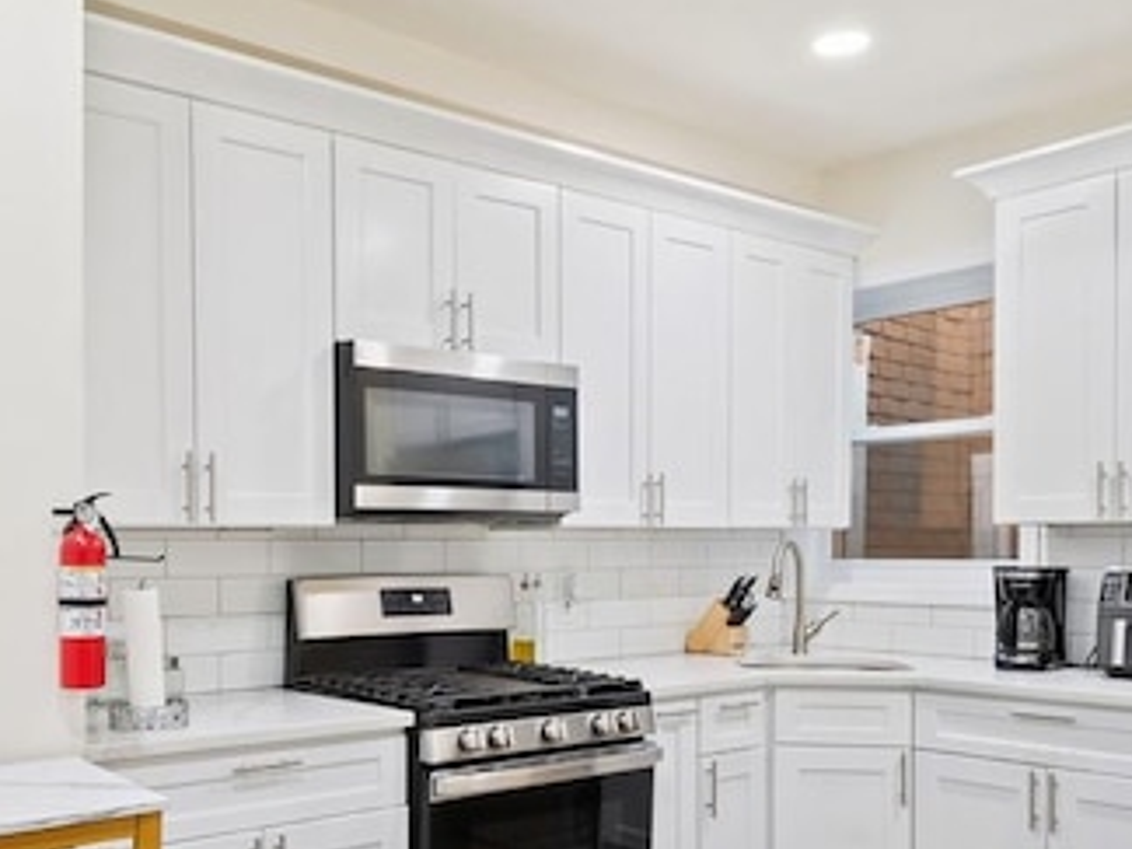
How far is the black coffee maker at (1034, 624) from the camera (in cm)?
360.8
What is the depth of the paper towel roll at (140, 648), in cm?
255.7
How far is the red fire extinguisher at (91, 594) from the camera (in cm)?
229.9
